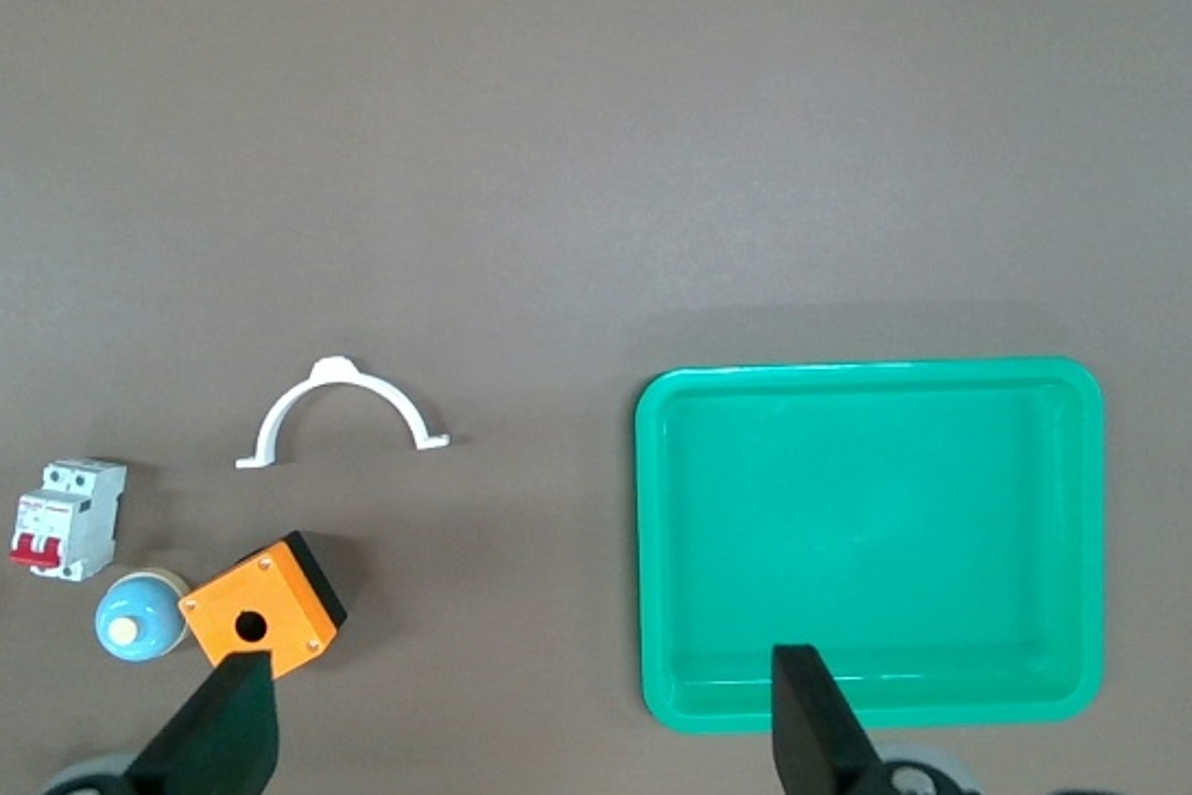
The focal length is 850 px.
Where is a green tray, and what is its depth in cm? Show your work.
Position in the image: (896, 516)
Endpoints: (640, 551), (1101, 538)
Size in pixels = √((1101 − 640)² + (551 − 538)²) = 461 px
Real size ≈ 32.6 cm
Depth = focal length × real size / size in pixels = 850 × 32.6 / 461 = 60.1 cm
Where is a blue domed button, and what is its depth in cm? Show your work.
Position in the image: (140, 623)
Endpoints: (141, 571), (141, 660)
Size in pixels = 660 − 571 = 89 px
Real size ≈ 6.2 cm
Depth = focal length × real size / size in pixels = 850 × 6.2 / 89 = 59.2 cm
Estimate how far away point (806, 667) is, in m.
0.14
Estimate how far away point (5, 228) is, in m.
0.61
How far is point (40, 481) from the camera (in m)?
0.62
